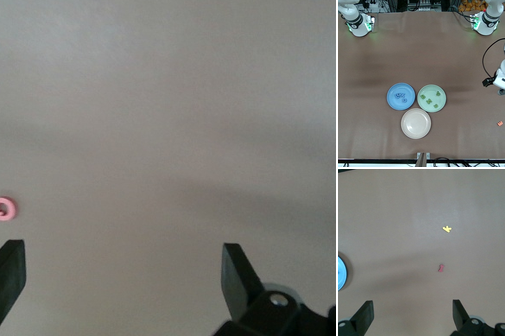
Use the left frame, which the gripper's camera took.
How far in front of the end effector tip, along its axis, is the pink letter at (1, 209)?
The pink letter at (1, 209) is 10.9 inches ahead.

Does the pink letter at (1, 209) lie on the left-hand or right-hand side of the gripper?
Left!

